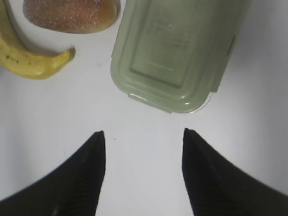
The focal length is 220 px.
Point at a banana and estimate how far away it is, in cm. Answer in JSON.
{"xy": [31, 60], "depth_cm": 29.4}
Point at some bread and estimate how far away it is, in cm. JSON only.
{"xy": [72, 15], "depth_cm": 24.1}
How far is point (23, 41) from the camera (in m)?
0.332
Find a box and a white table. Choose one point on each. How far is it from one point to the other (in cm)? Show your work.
Box: at (179, 54), depth ≈ 20.2 cm
White table: at (54, 117), depth ≈ 32.9 cm
Offset across the image ≈ 18.0 cm
Depth offset = 32.9 - 20.2 = 12.7 cm
Distance = √(offset across the image² + depth offset²) = √(18.0² + 12.7²) = 22.0 cm
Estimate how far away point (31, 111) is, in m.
0.342
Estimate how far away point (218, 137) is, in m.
0.256
